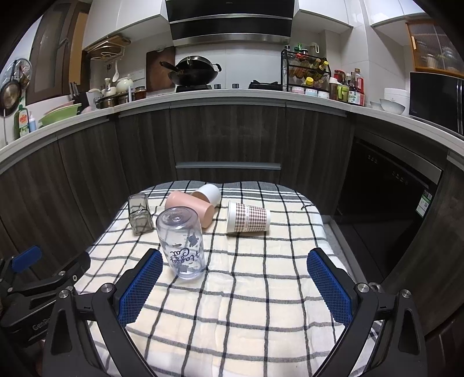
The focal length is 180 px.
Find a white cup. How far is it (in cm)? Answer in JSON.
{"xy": [208, 192], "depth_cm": 44.9}
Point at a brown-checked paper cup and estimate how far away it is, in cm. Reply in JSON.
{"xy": [244, 217], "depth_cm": 37.6}
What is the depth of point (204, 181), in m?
1.015
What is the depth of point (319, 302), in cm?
24.3
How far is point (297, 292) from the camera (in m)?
0.269
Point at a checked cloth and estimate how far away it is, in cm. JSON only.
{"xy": [255, 316], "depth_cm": 23.4}
